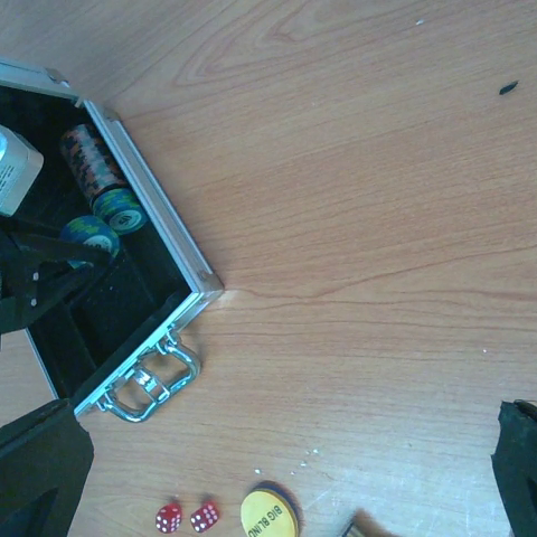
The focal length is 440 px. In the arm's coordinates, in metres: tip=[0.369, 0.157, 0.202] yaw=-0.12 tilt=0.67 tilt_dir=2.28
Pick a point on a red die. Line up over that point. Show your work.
Red die: at (168, 519)
Spot straight below the gripper: (453, 321)
Gap right in the picture ≈ -0.221 m
Gap up in the picture ≈ -0.184 m
Picture right, in the arm's axes = (cos(yaw), sin(yaw)) = (cos(-0.12), sin(-0.12)) = (0.993, -0.120)
Picture up, in the arm's axes = (-sin(yaw), cos(yaw)) = (0.120, 0.993)
Move = gap right * picture right + gap up * picture up = -0.221 * (0.993, -0.120) + (-0.184) * (0.120, 0.993) = (-0.242, -0.156) m
Target = tip + move = (0.369, 0.157) + (-0.242, -0.156) = (0.127, 0.001) m
Distance to move = sqrt((-0.242)^2 + (-0.156)^2) = 0.288 m
Lined up before moving (within 0.02 m)? 0.288 >= 0.02, so no
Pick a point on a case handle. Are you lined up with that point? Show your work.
Case handle: at (148, 380)
Spot straight below the gripper: (453, 321)
Gap right in the picture ≈ -0.234 m
Gap up in the picture ≈ -0.065 m
Picture right, in the arm's axes = (cos(yaw), sin(yaw)) = (cos(-0.12), sin(-0.12)) = (0.993, -0.120)
Picture up, in the arm's axes = (-sin(yaw), cos(yaw)) = (0.120, 0.993)
Move = gap right * picture right + gap up * picture up = -0.234 * (0.993, -0.120) + (-0.065) * (0.120, 0.993) = (-0.240, -0.036) m
Target = tip + move = (0.369, 0.157) + (-0.240, -0.036) = (0.129, 0.121) m
Distance to move = sqrt((-0.240)^2 + (-0.036)^2) = 0.243 m
Lined up (within 0.02 m)? 0.243 >= 0.02, so no
